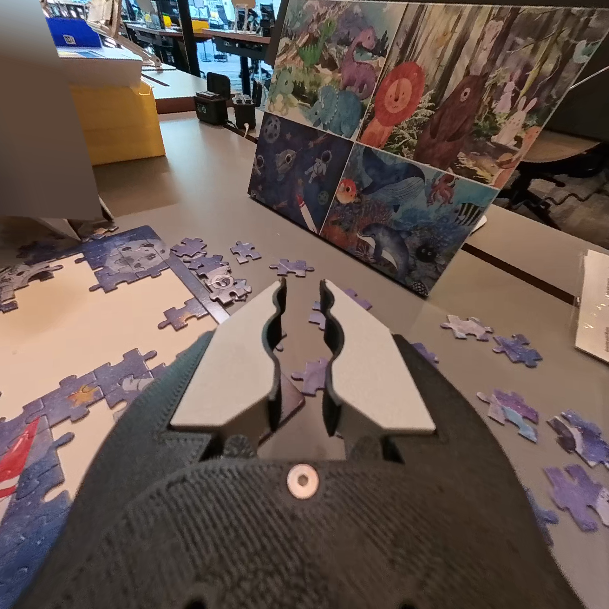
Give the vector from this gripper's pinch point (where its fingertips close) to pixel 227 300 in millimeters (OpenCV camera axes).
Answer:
(-76, 11, 98)

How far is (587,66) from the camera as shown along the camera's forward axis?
192 mm

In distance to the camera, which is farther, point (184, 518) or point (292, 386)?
point (292, 386)

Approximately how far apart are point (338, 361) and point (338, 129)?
0.30 m

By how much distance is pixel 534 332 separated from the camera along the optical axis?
249 mm

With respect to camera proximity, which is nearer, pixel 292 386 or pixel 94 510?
pixel 94 510

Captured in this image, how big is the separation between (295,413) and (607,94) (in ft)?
1.08

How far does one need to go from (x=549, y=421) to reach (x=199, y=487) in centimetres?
25.5

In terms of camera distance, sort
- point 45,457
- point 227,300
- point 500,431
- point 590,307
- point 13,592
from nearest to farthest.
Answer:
point 13,592, point 45,457, point 500,431, point 227,300, point 590,307

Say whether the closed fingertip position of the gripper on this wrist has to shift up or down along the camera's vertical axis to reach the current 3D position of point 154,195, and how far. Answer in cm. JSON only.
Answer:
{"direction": "up", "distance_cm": 15.0}

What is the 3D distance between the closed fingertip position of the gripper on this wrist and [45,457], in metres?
0.19

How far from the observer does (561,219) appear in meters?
1.90

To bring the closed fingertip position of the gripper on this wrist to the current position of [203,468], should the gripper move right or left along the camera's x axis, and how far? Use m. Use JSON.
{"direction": "left", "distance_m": 0.020}

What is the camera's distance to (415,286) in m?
0.27

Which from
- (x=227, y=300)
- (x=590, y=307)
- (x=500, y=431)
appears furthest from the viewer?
(x=590, y=307)

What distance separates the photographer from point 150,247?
300mm

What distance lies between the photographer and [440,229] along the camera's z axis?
24.8 cm

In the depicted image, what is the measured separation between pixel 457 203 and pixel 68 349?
35.7 centimetres

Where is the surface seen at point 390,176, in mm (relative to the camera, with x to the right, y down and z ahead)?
(90, -133, 266)

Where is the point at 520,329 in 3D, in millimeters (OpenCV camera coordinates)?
(214, 24, 252)

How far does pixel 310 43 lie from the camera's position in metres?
0.29

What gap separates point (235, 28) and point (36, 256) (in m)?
3.14

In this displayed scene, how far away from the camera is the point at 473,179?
224mm

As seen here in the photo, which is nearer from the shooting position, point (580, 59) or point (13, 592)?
point (13, 592)

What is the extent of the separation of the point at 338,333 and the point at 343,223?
0.24 m

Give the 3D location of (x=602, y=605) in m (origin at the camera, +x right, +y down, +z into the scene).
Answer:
(0.151, 0.152, 0.129)

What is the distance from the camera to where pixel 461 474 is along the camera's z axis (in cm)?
5.5
